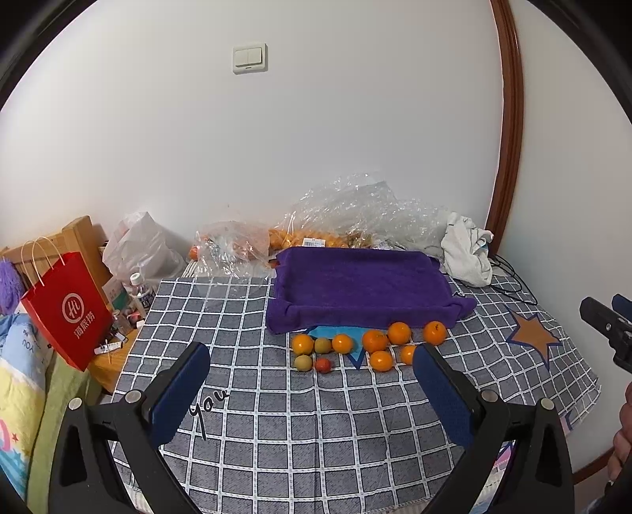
What distance is the spot at pixel (427, 373) from the camera at?
Maybe 9.1 centimeters.
Estimate the distance between the camera and the spot at pixel (433, 341).
I'd say 36.2 centimeters.
How big is the depth gap between the spot at pixel (369, 150) and the spot at pixel (471, 283)?
9.1 centimeters farther.
